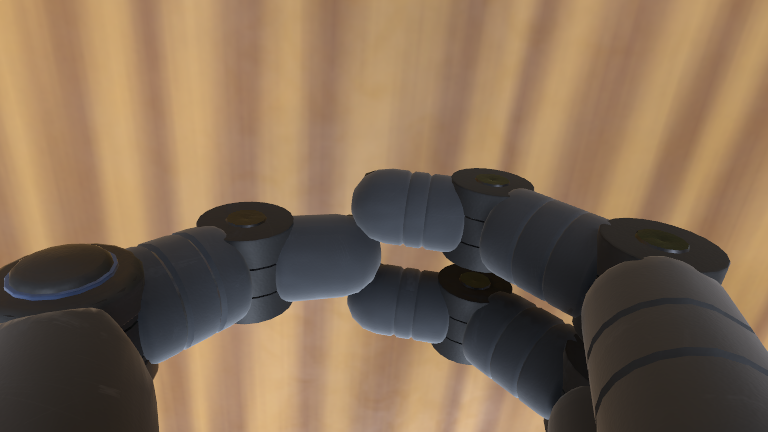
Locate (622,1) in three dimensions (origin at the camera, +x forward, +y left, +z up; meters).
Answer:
(0.238, -0.122, 0.109)

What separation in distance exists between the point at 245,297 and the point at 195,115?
17.7 cm

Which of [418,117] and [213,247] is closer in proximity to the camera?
[213,247]

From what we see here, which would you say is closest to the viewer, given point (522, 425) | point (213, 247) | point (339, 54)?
point (213, 247)

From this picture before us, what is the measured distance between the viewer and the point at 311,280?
120 mm

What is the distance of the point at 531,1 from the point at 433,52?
0.055 meters

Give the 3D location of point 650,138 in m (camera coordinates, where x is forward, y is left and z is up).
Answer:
(0.268, -0.153, 0.044)

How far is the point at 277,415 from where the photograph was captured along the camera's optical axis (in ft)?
1.138

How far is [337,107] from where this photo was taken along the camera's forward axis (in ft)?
0.840

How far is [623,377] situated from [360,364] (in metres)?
0.282

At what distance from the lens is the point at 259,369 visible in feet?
1.078

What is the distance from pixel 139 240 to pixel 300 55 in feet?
0.492

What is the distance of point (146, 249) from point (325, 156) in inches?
6.78

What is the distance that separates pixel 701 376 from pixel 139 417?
3.00 inches

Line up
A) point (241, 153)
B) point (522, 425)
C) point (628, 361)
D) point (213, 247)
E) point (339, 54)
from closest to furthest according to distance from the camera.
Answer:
point (628, 361)
point (213, 247)
point (339, 54)
point (241, 153)
point (522, 425)

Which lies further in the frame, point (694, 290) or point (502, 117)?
point (502, 117)

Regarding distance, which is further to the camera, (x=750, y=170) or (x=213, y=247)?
(x=750, y=170)

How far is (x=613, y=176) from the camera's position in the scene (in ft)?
0.910

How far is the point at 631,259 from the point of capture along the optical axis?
0.281ft

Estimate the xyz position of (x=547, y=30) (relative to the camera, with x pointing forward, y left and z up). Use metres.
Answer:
(0.243, -0.085, 0.096)

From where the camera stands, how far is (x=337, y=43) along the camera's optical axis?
24.3 centimetres

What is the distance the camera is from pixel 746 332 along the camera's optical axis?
6.7 cm

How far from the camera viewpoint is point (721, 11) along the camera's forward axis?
9.52 inches
